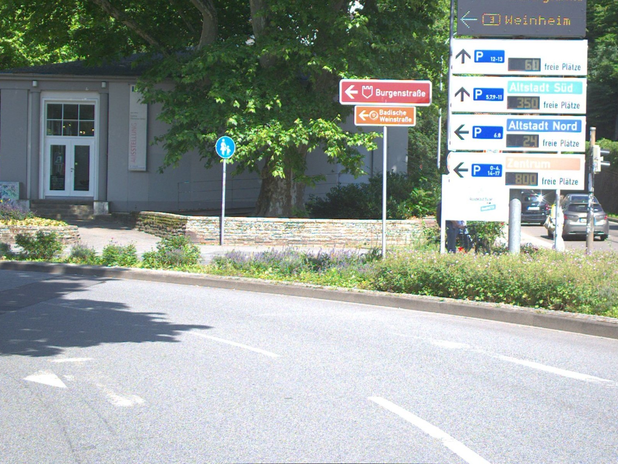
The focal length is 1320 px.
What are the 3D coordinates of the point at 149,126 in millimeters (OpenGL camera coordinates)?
(-5786, 3806, -48044)

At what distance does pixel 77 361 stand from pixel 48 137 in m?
36.2

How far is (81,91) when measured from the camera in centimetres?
4832

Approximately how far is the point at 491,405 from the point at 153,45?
39.8m

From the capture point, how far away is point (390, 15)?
41.9 metres

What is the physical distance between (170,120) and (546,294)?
3219 cm

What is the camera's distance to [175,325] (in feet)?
54.7

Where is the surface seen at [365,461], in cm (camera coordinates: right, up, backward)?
(34, -135, -788)

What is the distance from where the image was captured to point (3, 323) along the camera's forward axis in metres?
16.9

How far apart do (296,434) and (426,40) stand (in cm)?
3354

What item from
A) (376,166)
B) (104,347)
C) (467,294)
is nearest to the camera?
(104,347)

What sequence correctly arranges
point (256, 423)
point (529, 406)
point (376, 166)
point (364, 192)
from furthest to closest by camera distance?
point (376, 166) → point (364, 192) → point (529, 406) → point (256, 423)

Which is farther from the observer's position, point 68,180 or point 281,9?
point 68,180

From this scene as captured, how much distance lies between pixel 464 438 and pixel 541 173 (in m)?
12.7

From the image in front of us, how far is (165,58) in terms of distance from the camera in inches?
1798

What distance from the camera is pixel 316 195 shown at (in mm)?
48316

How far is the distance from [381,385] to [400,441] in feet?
8.68

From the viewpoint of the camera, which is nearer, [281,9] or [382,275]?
[382,275]

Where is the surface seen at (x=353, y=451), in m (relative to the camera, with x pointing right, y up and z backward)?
(0.28, -1.35, -8.21)

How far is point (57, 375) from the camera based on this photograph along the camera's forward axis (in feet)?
39.2

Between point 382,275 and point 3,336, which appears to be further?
point 382,275

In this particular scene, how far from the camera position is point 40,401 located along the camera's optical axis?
10465 mm

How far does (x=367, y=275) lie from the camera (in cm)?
2202
